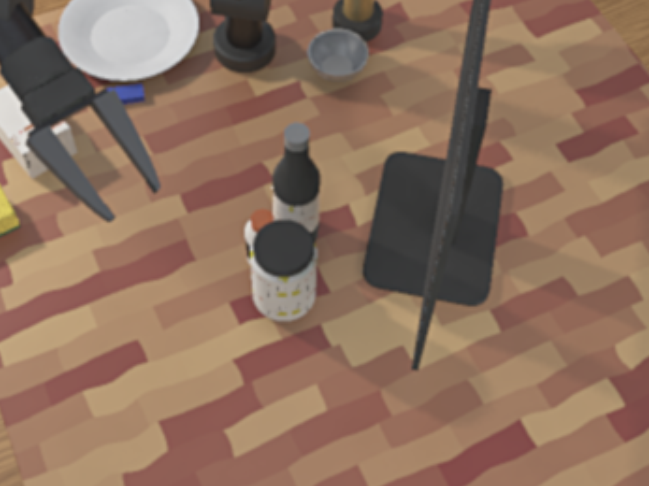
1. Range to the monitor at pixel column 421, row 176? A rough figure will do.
Maybe 143 cm.
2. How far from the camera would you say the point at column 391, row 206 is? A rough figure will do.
It's about 141 cm away.
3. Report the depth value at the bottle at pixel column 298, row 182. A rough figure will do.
124 cm, roughly.
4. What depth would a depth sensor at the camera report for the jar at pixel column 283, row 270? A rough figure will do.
Somewhere near 122 cm.
